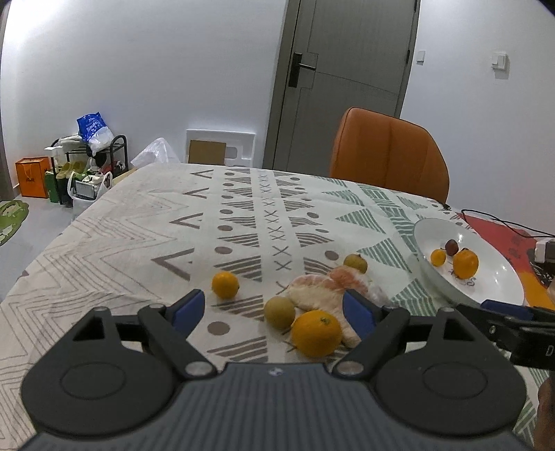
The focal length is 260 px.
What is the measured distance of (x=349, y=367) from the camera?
0.060 m

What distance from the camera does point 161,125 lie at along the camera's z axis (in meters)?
1.460

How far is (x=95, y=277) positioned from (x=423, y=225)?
0.412 m

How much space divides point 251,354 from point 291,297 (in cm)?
6.9

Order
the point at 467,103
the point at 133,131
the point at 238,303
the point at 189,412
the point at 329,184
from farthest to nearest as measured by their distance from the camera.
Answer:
the point at 133,131 > the point at 467,103 > the point at 329,184 > the point at 238,303 > the point at 189,412

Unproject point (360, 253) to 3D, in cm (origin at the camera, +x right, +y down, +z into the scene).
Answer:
(10.4, 2.6, 30.2)

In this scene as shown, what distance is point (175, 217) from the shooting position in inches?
12.36

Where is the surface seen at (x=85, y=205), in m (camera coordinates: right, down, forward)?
(-1.156, -0.164, 1.259)

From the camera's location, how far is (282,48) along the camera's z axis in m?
1.259

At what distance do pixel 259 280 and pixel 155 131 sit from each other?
1619 mm

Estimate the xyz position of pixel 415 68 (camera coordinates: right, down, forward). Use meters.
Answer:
(0.906, -1.058, 1.236)

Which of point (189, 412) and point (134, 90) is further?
point (134, 90)

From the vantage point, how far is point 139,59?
1.195 m

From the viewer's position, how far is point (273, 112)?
147.8 cm

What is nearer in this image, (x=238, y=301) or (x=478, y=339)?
(x=478, y=339)

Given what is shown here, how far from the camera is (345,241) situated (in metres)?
0.315

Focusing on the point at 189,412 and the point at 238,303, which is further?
the point at 238,303

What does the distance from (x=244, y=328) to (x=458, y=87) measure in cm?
142.5

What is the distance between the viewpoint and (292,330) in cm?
18.4

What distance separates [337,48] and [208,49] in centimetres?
78.5

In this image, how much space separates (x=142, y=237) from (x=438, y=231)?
1.348ft

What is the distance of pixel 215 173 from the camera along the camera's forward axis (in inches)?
17.87

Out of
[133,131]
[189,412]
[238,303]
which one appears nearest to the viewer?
[189,412]
